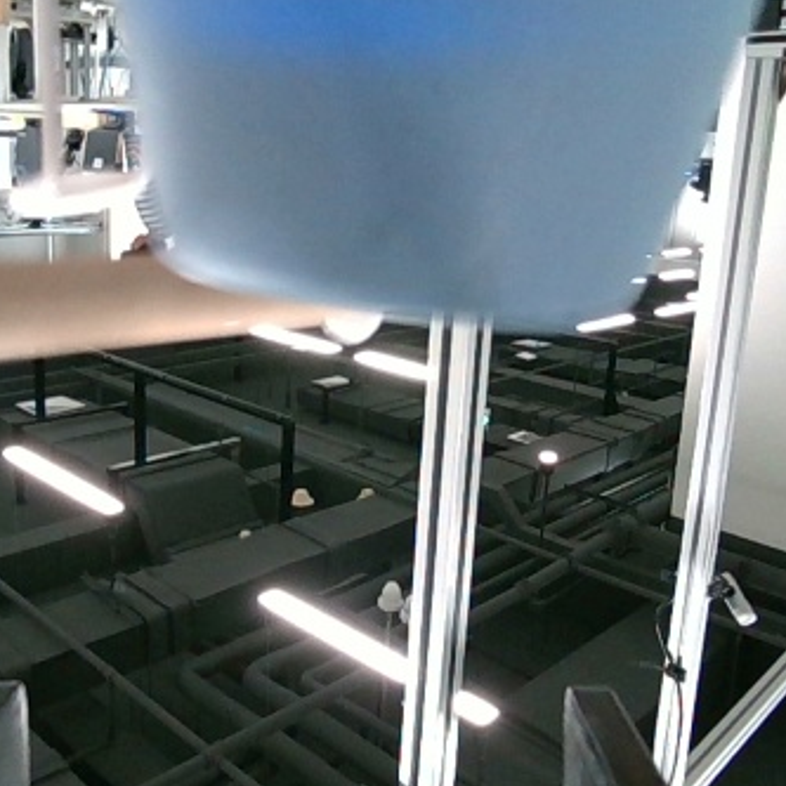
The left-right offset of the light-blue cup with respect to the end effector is 2 centimetres right.
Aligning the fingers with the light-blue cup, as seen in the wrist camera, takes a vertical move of 10 centimetres up.
